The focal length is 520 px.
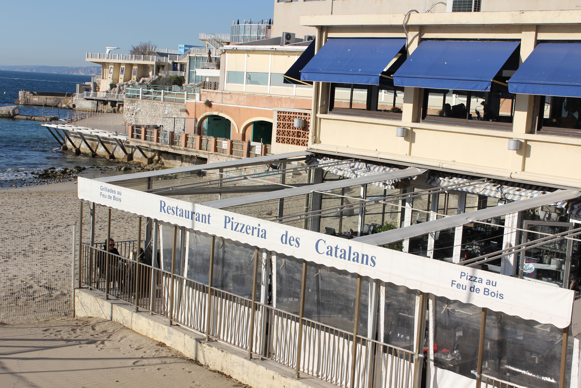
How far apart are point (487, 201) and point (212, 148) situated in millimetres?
24657

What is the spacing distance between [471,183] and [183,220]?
5.78m

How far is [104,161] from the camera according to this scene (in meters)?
44.7

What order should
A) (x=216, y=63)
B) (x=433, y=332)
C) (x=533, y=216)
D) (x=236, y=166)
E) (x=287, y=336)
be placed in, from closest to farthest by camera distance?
(x=433, y=332) → (x=287, y=336) → (x=533, y=216) → (x=236, y=166) → (x=216, y=63)

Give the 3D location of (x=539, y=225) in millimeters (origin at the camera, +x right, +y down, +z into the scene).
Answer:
(4852, 605, 10211)

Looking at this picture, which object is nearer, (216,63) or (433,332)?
(433,332)

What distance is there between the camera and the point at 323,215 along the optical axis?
13.5 metres

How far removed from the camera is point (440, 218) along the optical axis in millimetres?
10570

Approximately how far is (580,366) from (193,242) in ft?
21.0

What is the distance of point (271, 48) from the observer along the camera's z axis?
34.4m

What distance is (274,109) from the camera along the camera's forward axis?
17203mm

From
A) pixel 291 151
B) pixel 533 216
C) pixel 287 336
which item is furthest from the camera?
pixel 291 151

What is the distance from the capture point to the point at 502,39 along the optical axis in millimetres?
10523

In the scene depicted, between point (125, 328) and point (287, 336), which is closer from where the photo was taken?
point (287, 336)

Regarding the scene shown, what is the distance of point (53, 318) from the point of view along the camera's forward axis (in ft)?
38.9

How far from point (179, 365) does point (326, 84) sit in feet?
25.3

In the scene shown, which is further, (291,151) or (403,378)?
(291,151)

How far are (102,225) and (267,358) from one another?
14860 mm

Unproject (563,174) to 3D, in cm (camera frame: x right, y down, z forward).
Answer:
(506, -36, 971)

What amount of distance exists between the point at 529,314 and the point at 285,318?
3.94 metres

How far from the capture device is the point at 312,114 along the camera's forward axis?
13.6 m

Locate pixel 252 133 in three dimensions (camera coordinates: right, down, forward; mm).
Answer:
(-2718, -4275, 37375)

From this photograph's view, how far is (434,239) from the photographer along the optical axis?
10922 mm
